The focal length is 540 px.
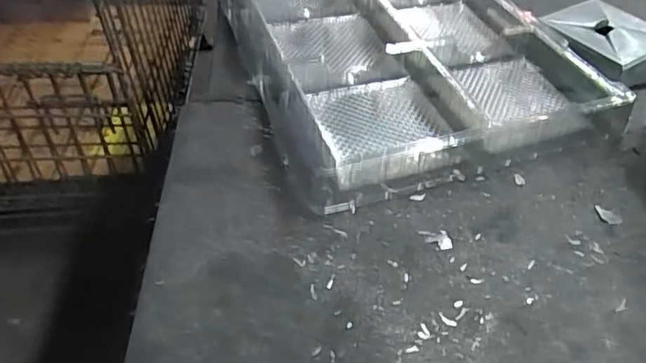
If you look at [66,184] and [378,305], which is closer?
[378,305]

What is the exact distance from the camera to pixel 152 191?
4.245 feet

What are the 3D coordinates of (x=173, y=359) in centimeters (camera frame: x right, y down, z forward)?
(-9.0, 11.0, 36.3)

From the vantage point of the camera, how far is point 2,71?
1.071m

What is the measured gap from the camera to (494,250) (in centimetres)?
41.6

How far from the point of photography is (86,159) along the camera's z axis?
1237 millimetres

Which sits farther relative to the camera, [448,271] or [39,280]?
[39,280]

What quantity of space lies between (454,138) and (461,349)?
16.7cm

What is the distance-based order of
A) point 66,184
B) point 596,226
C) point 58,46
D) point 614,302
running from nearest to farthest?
point 614,302
point 596,226
point 66,184
point 58,46

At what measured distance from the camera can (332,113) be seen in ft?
1.717

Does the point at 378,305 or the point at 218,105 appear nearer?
the point at 378,305

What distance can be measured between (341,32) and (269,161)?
230 mm

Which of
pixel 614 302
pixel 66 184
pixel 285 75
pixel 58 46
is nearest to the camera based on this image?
pixel 614 302

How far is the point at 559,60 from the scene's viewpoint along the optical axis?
56.9cm

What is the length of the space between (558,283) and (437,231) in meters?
0.100

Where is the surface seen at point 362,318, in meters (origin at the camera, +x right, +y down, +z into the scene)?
(0.029, 0.094, 0.378)

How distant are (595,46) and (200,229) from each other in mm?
455

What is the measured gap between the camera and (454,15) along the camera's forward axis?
68.2cm

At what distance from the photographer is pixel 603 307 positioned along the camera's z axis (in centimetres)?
37.6

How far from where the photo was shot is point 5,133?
1.177 m

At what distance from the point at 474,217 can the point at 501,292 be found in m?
0.072

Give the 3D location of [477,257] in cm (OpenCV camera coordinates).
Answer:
(12.1, 5.9, 41.0)

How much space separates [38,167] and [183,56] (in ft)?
1.963
